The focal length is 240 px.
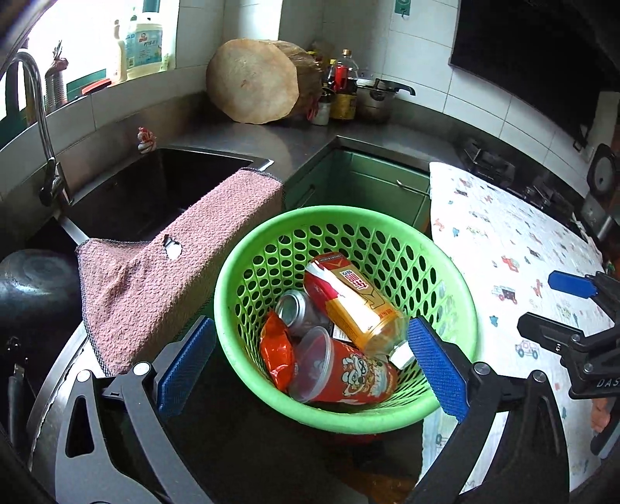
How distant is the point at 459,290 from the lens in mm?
237

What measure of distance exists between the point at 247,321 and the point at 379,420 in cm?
17.6

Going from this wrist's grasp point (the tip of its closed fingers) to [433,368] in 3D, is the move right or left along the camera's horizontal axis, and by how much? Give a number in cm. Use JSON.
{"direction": "right", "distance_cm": 5.1}

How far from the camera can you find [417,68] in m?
0.794

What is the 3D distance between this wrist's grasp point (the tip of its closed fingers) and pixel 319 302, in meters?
0.178

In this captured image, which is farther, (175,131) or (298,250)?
(175,131)

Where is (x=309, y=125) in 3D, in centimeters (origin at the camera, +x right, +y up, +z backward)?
(-0.9, 41.1, -71.6)

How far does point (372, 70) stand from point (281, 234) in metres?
1.075

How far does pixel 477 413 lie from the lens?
0.043 meters

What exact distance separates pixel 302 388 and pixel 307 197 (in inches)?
17.92

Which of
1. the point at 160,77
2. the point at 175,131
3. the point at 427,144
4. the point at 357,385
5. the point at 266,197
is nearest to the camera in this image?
the point at 357,385

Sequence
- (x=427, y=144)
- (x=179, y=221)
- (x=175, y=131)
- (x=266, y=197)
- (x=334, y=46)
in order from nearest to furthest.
1. (x=179, y=221)
2. (x=266, y=197)
3. (x=175, y=131)
4. (x=427, y=144)
5. (x=334, y=46)

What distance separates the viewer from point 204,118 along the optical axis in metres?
0.717

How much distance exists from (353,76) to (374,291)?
31.82 inches

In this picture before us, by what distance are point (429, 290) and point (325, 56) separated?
1092 millimetres

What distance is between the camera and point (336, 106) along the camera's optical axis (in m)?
0.744

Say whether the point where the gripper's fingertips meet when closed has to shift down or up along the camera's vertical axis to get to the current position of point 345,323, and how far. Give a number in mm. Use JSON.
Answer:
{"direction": "down", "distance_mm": 49}

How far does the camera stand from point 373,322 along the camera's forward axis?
240 mm

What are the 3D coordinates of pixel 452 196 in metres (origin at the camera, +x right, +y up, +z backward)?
(0.301, 0.116, -0.443)

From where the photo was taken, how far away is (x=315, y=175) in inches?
24.23

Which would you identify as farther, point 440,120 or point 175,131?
point 440,120

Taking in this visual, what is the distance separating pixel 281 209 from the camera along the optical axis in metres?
0.447

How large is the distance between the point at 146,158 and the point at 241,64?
40.5 cm

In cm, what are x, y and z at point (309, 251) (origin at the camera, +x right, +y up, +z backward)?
(-0.5, -0.1, -33.9)

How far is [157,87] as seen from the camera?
1.623 feet

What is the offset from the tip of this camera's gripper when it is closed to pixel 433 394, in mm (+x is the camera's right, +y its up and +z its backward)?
(100, -84, -21)

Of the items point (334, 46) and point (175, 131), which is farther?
point (334, 46)
